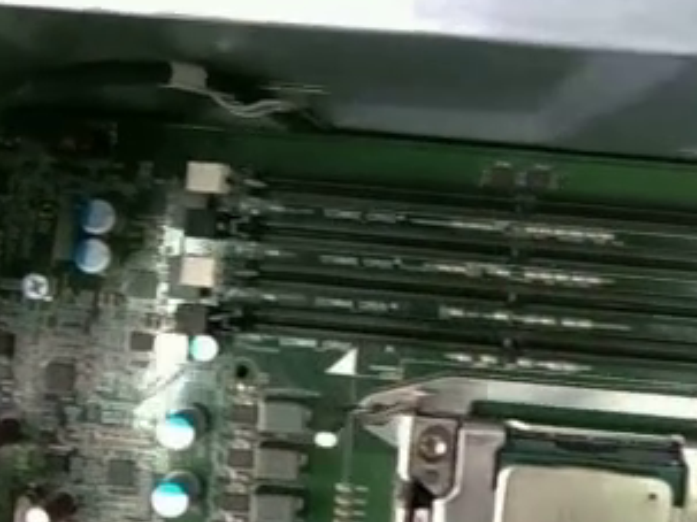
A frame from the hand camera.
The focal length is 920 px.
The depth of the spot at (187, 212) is 19.5 cm.
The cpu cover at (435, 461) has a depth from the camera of 20.6 cm.
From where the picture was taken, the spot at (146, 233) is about 21.4 cm away.
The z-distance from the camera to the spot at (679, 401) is 20.6 cm.
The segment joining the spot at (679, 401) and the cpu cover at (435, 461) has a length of 5.7 cm.
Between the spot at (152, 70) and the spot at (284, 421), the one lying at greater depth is the spot at (284, 421).
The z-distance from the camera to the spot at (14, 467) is 21.7 cm.
